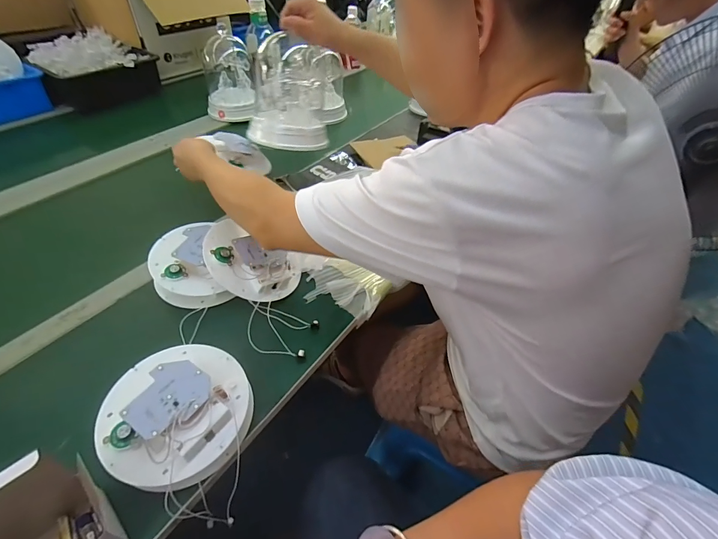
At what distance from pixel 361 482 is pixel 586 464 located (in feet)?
1.184

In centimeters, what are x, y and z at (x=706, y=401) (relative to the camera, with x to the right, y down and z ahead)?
(118.3, 45.0, 122.3)

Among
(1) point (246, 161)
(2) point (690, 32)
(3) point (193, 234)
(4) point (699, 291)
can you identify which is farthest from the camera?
(4) point (699, 291)

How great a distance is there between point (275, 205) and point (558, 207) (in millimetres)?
300

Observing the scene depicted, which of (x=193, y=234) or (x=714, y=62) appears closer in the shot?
(x=193, y=234)

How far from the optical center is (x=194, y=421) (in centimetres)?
36.8

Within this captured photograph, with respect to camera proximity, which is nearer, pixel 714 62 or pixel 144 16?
pixel 714 62

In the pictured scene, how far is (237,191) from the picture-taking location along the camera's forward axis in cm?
46.5

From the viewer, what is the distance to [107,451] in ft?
1.176

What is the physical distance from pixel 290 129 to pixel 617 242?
0.521m

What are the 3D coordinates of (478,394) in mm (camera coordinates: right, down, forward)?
(172, 179, 514)

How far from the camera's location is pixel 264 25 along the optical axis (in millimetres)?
903

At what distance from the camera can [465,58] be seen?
1.192 feet

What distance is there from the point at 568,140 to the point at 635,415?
1.296 metres

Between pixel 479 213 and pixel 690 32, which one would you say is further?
pixel 690 32

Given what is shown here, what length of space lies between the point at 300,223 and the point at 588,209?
289mm

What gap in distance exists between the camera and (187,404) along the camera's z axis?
0.373 metres

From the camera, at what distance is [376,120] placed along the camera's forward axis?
1.283 metres

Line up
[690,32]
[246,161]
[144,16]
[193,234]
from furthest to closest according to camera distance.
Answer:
[144,16] > [690,32] > [246,161] > [193,234]

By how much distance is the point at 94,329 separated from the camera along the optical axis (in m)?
0.511

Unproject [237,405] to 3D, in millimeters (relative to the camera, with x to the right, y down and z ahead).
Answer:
(-136, 152, 403)

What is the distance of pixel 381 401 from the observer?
680 mm

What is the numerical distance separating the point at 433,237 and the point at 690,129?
28.70 inches
